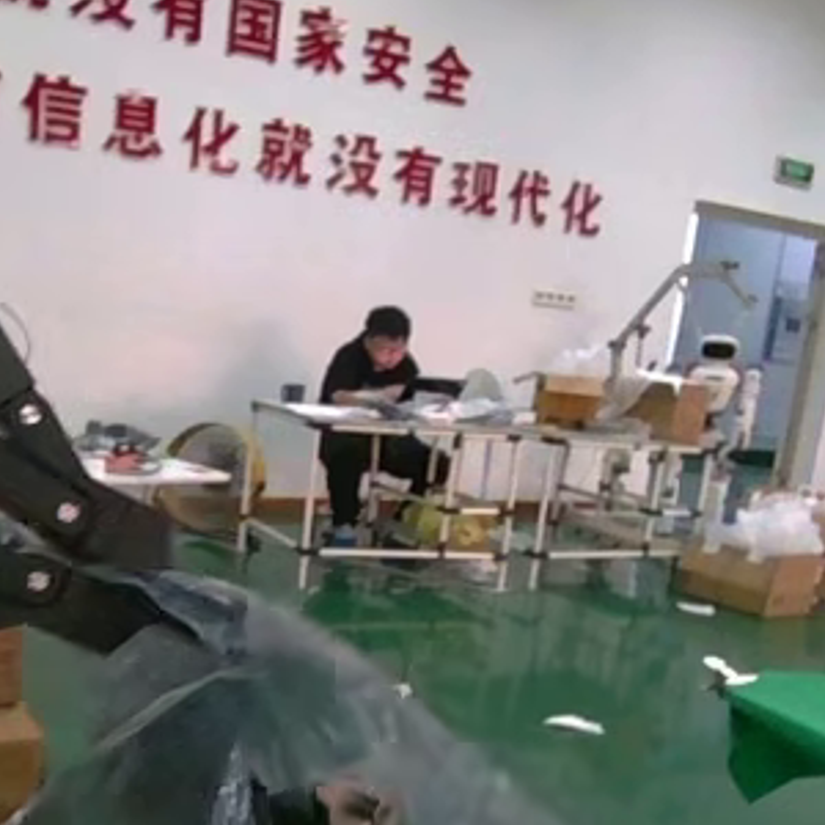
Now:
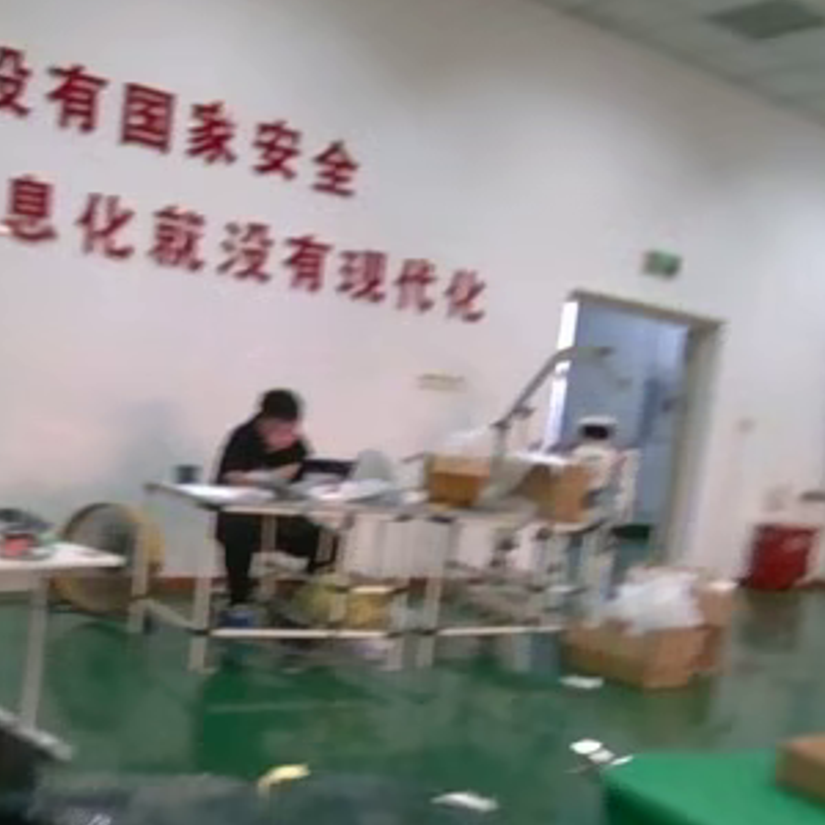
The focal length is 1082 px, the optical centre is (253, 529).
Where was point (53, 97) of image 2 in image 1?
[158, 7]
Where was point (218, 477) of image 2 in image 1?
[324, 396]
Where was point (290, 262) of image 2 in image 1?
[399, 175]
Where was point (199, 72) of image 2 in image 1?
out of view
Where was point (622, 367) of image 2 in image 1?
[748, 282]
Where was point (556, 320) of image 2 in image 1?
[680, 233]
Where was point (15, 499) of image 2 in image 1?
[123, 416]
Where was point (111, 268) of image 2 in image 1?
[217, 183]
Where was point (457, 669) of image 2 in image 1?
[564, 594]
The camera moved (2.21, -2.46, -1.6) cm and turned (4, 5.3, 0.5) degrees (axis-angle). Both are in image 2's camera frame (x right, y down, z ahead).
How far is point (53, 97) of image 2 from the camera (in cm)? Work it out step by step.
Same point in image 1: (158, 7)
Lens distortion: small
With the camera's turn undone = (158, 7) rotated by (-4, -5.3, -0.5) degrees = (56, 93)
Shift in y = 93 - 97 = -4 px, too small to triangulate
Depth by eye ≈ 547.2 cm
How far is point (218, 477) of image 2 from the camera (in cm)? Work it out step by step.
Same point in image 1: (324, 396)
Lens distortion: small
With the camera's turn undone = (324, 396) rotated by (-4, -5.3, -0.5) degrees = (223, 472)
Shift in x = 223 - 218 = 5 px, too small to triangulate
Depth by eye ≈ 532.1 cm
